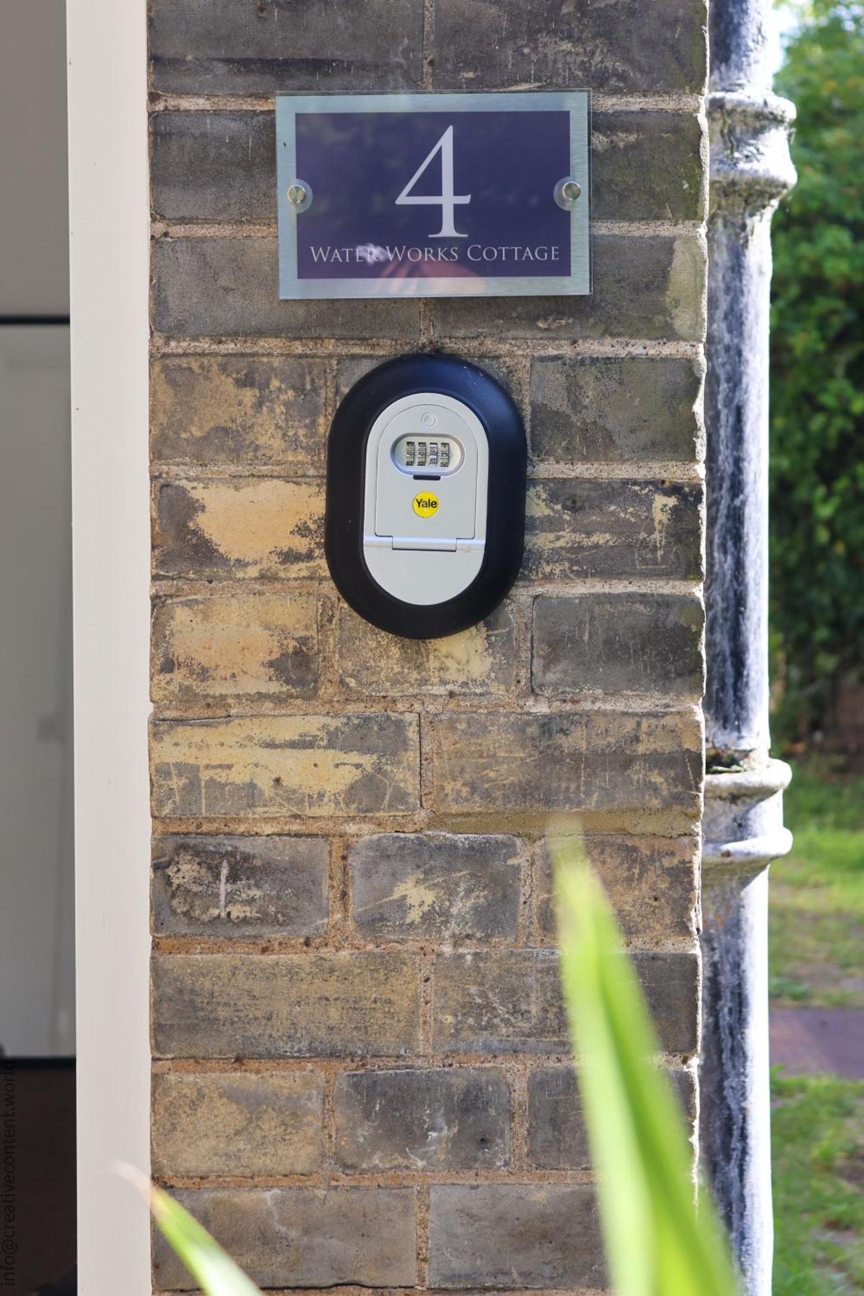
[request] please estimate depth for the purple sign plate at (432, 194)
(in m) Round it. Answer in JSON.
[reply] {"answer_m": 1.3}
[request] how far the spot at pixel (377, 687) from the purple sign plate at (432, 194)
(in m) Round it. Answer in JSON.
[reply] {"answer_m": 0.3}
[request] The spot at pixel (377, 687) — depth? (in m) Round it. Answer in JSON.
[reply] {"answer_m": 1.3}
